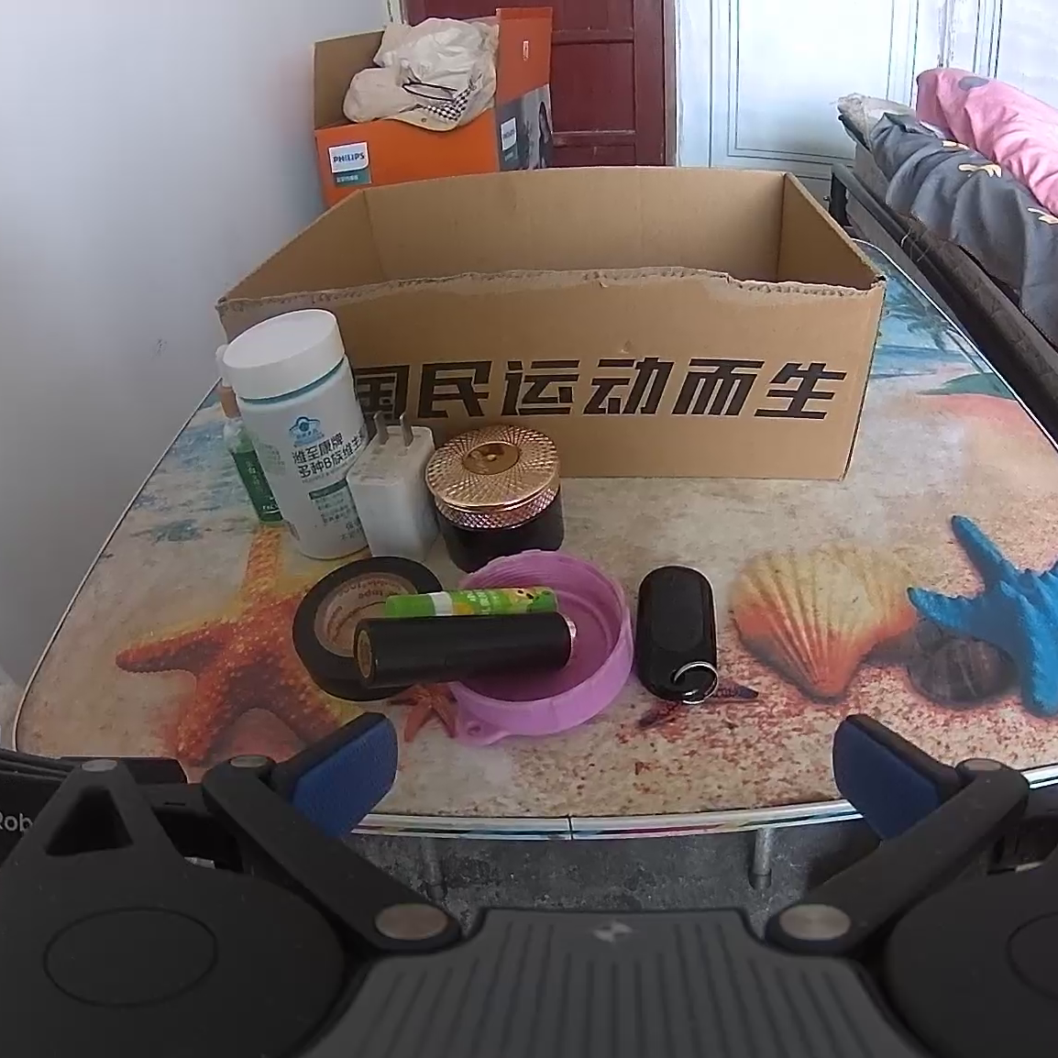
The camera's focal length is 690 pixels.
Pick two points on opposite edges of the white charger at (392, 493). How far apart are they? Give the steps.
Physical span ~ 6.0 cm
Opposite edges: (389, 426), (395, 555)
Span in pixels = sqrt((395 - 389)**2 + (555 - 426)**2) = 129 px
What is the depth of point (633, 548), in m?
0.314
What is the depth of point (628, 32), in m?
1.603
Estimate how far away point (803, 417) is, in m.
0.317
